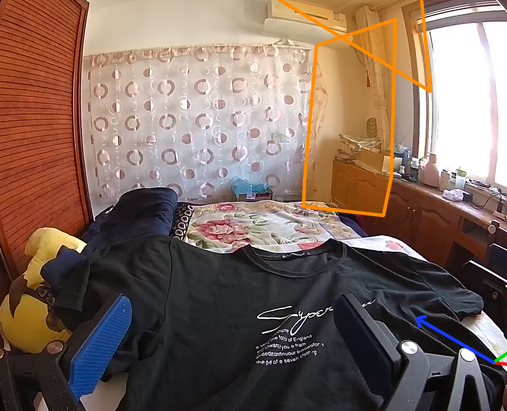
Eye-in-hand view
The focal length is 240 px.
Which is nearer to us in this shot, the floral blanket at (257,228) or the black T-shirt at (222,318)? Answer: black T-shirt
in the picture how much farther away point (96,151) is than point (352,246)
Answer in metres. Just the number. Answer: 1.37
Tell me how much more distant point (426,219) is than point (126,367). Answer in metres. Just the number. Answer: 1.03
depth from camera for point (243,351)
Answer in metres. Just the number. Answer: 0.24
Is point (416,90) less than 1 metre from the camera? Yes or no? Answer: no
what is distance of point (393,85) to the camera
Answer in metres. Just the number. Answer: 1.78
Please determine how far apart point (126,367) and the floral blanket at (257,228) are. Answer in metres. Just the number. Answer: 1.05
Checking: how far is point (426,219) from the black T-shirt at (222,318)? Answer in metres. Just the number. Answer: 1.45
